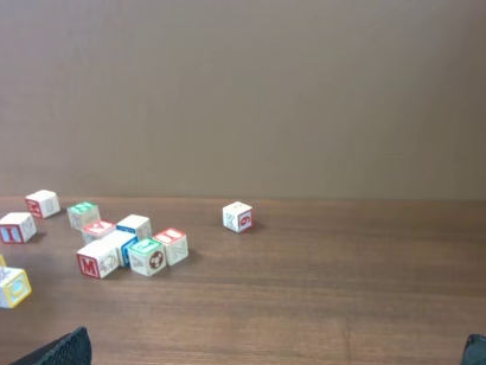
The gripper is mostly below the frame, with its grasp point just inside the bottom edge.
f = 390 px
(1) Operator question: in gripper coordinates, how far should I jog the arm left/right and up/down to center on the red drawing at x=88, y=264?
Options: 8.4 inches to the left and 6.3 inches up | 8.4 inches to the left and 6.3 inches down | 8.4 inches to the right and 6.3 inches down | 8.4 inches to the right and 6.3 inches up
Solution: 8.4 inches to the left and 6.3 inches down
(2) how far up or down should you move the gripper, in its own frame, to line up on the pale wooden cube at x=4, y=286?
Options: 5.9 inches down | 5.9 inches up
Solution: 5.9 inches down
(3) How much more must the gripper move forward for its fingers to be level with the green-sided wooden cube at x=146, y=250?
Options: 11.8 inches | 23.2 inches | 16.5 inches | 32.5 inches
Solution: 11.8 inches
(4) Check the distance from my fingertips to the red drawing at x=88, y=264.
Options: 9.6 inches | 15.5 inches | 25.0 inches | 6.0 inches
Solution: 15.5 inches
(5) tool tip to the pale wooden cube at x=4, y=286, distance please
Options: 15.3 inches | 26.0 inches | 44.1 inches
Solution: 15.3 inches
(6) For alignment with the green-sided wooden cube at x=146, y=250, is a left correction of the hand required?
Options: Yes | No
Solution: Yes
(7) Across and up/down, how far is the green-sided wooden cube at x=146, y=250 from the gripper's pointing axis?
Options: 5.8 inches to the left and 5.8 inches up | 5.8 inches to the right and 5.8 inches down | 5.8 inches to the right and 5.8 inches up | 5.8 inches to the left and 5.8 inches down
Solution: 5.8 inches to the left and 5.8 inches down
